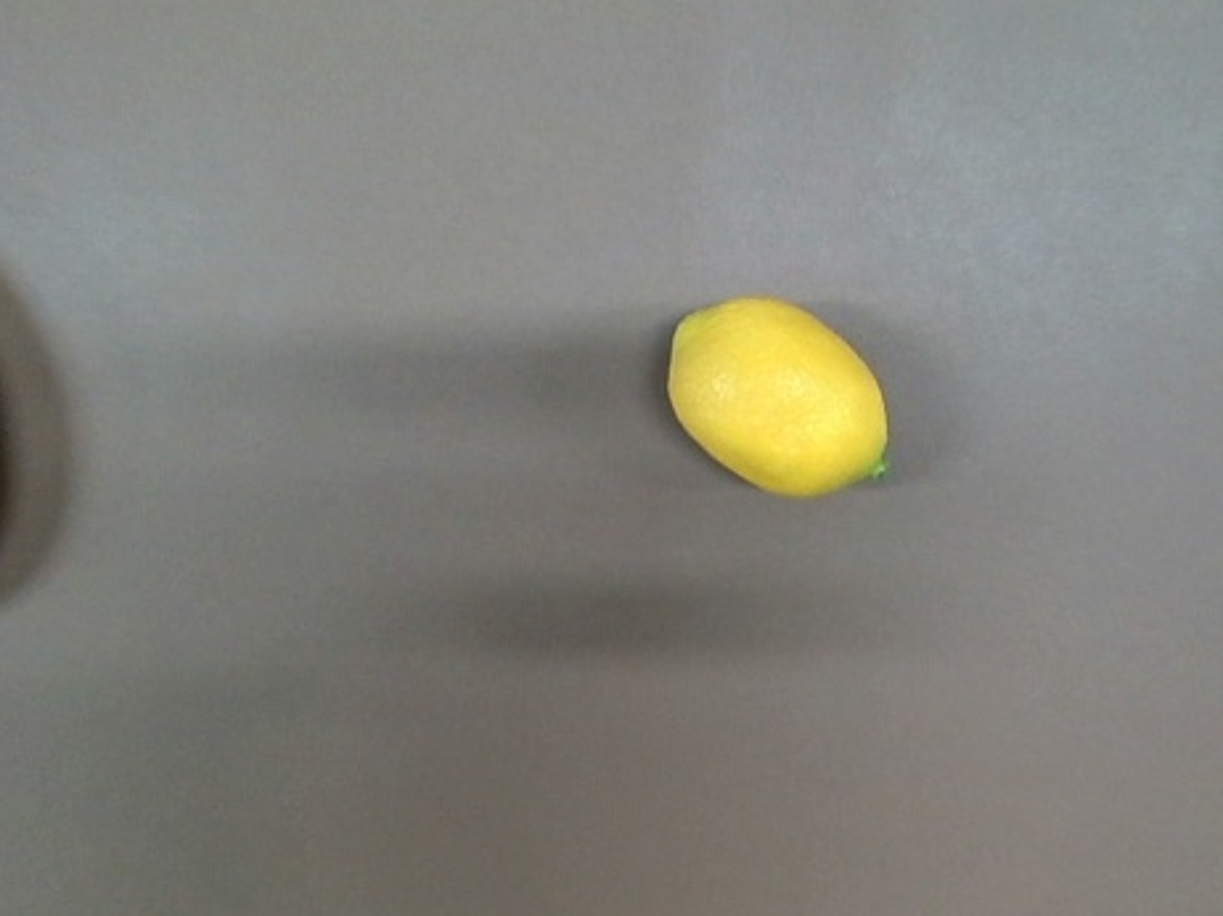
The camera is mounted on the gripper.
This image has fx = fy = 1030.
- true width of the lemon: 3 in
